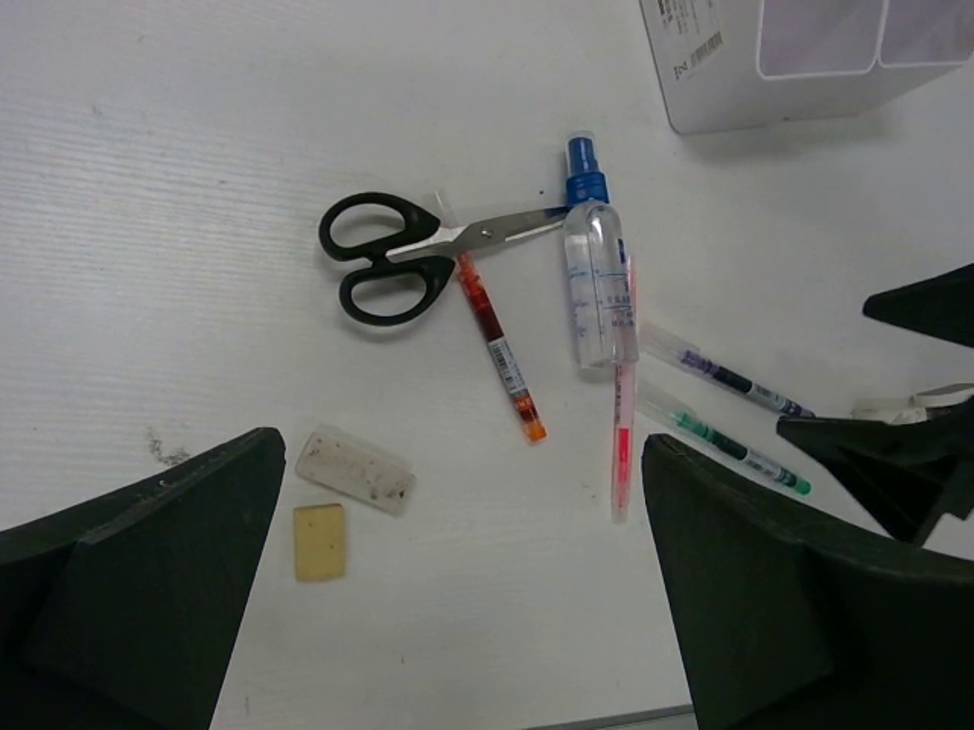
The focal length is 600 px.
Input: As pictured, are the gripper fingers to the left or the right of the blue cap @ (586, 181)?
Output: Left
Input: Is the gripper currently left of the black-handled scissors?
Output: No
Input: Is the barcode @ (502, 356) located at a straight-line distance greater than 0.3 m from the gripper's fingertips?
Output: No
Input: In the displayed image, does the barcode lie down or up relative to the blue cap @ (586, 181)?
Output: Down
